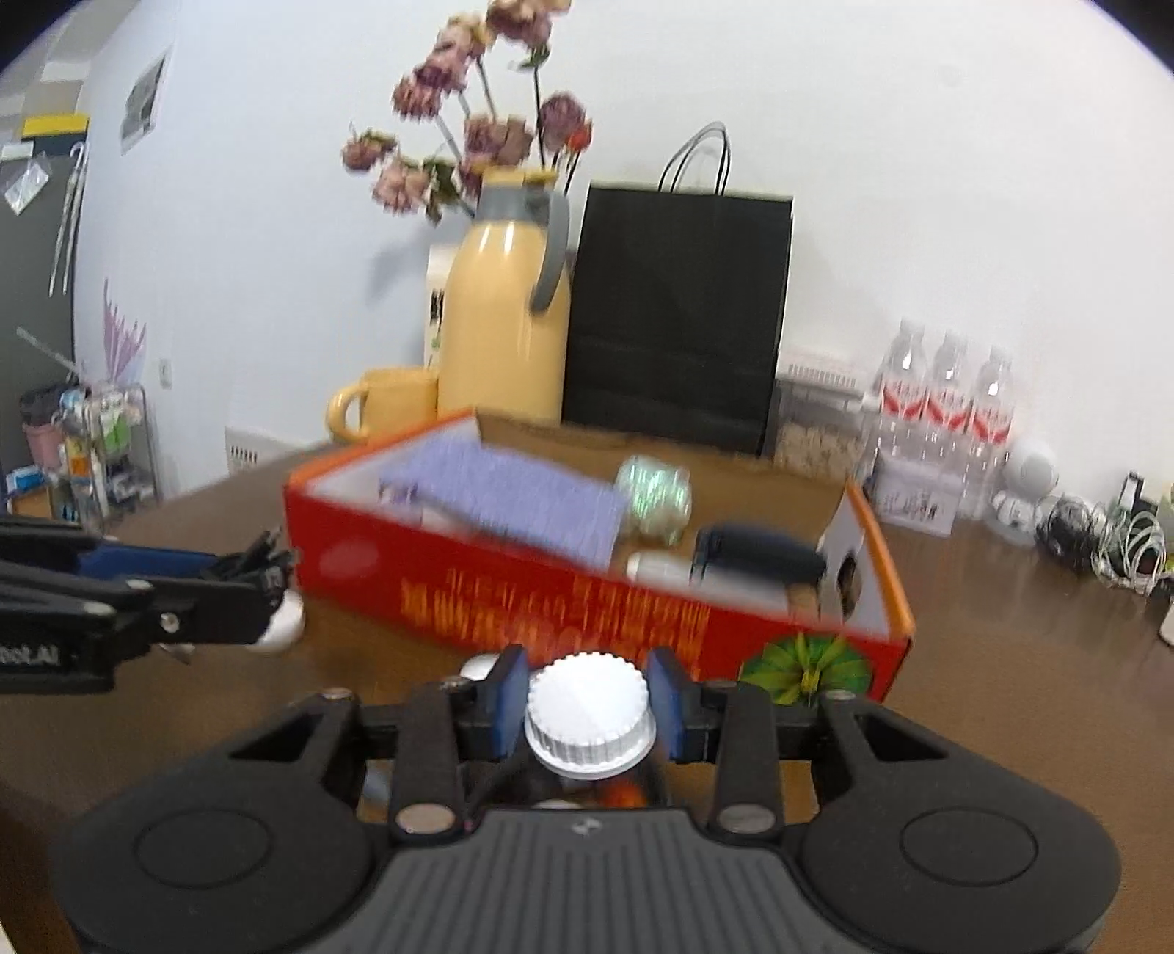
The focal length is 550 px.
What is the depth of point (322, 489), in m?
0.302
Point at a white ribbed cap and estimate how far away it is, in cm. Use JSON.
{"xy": [588, 717], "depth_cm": 11.9}
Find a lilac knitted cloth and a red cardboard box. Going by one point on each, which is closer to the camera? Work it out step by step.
Lilac knitted cloth: pixel (523, 498), depth ≈ 33.5 cm
Red cardboard box: pixel (462, 588), depth ≈ 25.4 cm
Compare the depths: 25.4 < 33.5
Closer: red cardboard box
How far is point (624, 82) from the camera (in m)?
0.581
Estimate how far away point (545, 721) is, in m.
0.119
